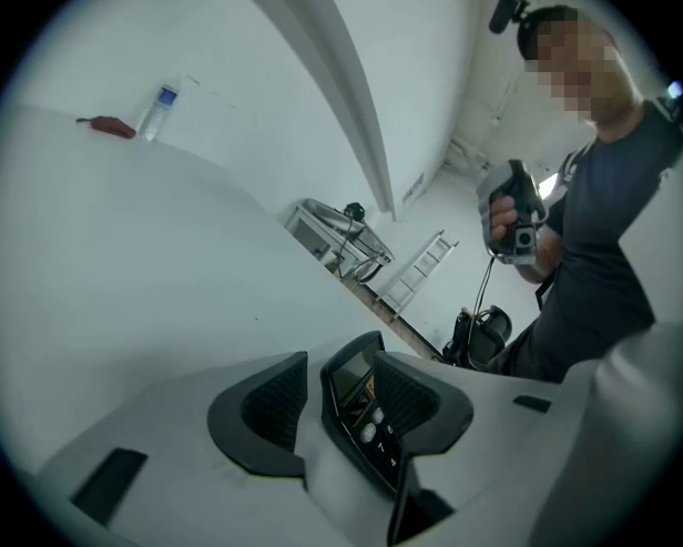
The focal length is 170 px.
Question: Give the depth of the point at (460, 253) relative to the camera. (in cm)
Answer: 262 centimetres.

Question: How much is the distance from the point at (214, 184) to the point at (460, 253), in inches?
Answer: 132 inches.

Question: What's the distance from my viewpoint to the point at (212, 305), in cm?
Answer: 13 centimetres.

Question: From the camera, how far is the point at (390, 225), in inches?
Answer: 117 inches.

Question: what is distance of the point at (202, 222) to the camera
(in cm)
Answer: 21 centimetres.

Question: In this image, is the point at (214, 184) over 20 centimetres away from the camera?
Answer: Yes.

